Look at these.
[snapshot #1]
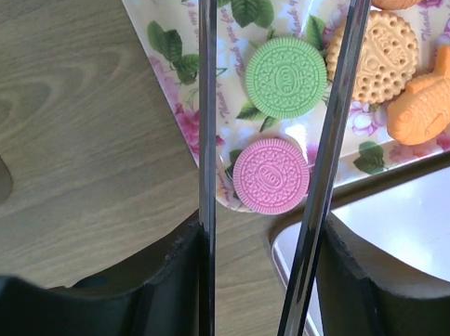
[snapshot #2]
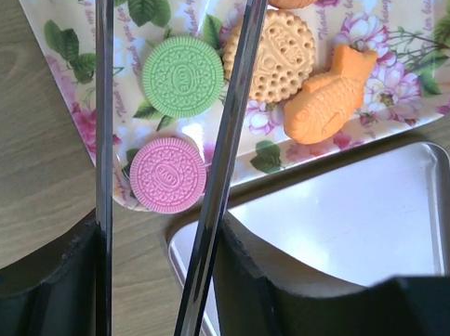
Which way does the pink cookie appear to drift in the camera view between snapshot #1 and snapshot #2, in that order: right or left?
left

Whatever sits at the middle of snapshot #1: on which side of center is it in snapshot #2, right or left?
left

